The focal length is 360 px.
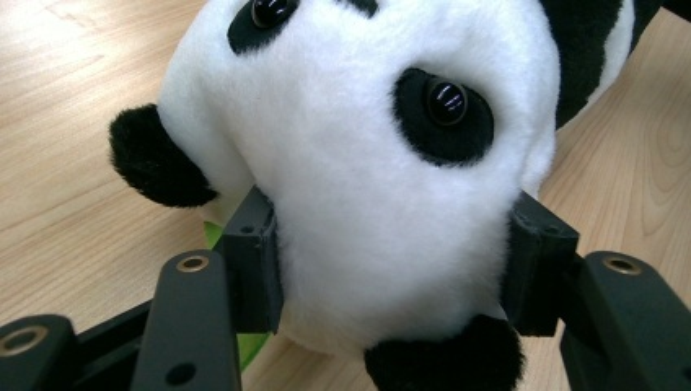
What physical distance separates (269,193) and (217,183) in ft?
0.08

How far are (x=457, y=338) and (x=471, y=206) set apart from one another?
3.1 centimetres

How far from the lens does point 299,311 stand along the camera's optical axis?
0.290 feet

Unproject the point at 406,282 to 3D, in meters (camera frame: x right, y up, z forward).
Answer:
(0.013, -0.019, 0.075)

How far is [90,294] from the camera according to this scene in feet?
0.41

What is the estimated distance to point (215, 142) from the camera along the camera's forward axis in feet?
0.31

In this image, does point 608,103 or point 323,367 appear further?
point 608,103

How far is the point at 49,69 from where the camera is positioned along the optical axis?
17.3 cm

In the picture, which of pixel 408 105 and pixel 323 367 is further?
pixel 323 367

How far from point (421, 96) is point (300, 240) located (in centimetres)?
4.3

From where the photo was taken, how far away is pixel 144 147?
95 mm

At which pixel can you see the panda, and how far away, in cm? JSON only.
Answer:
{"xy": [367, 147], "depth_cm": 8.2}

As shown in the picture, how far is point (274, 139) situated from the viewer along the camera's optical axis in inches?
3.32

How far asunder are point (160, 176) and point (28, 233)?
79 mm

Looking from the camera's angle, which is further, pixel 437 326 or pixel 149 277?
pixel 149 277

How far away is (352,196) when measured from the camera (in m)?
0.08

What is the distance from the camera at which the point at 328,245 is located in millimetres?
78

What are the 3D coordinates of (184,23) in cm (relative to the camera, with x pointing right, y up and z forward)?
(-9.7, 10.4, 21.3)
